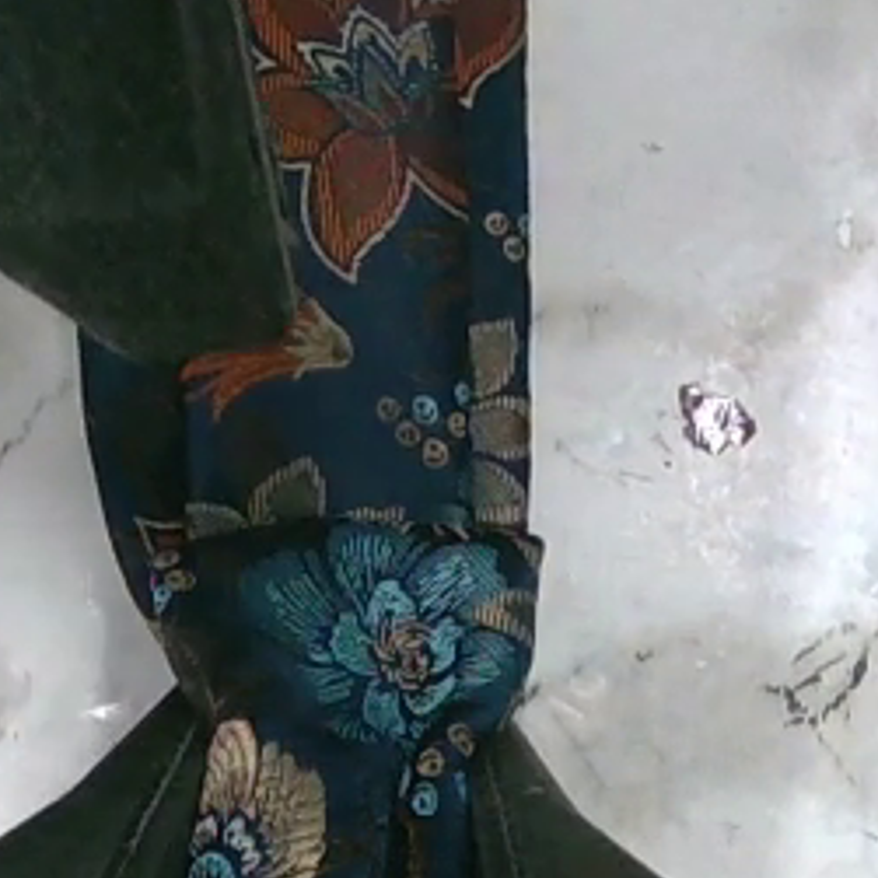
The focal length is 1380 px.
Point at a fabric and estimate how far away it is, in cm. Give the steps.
Location: (313, 494)
Endpoints: (101, 499), (525, 490)
Size in pixels = sqrt((525 - 101)^2 + (499 - 490)^2) = 424 px
True size: about 4.5 cm
Distance = focal length * true size / size in pixels = 1380 * 4.5 / 424 = 14.6 cm
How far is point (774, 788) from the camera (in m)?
0.16
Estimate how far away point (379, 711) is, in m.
0.13
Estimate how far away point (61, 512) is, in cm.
15.6
